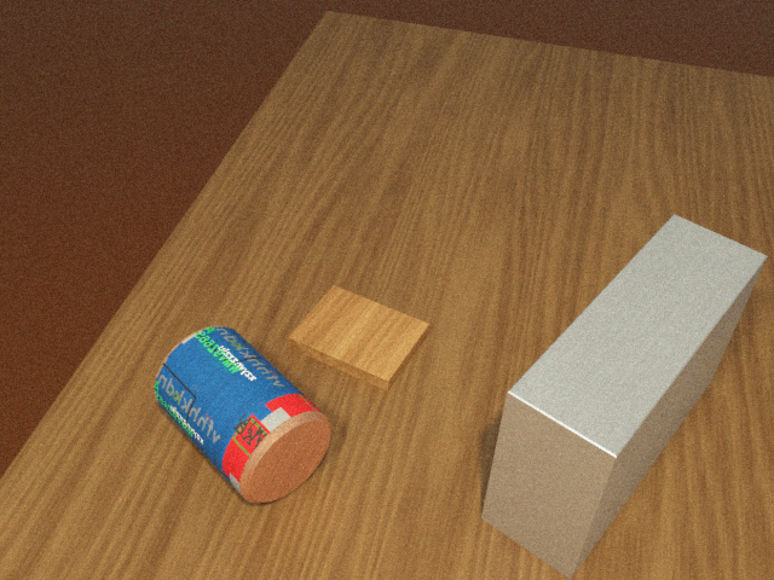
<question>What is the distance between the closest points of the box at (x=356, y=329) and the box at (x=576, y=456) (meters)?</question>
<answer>~0.12 meters</answer>
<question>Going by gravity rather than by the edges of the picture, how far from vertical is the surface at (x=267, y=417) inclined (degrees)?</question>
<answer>~82°</answer>
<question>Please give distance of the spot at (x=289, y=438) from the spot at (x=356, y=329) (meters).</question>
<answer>~0.16 meters</answer>
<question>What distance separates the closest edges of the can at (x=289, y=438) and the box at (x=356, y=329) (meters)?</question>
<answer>~0.05 meters</answer>
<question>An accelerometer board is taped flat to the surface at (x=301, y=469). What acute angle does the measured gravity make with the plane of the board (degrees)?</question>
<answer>~0°</answer>
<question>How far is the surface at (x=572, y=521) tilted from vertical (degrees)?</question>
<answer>~0°</answer>
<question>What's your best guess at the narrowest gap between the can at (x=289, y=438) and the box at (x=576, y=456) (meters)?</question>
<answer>~0.11 meters</answer>
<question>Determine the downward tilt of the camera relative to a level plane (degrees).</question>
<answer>~43°</answer>
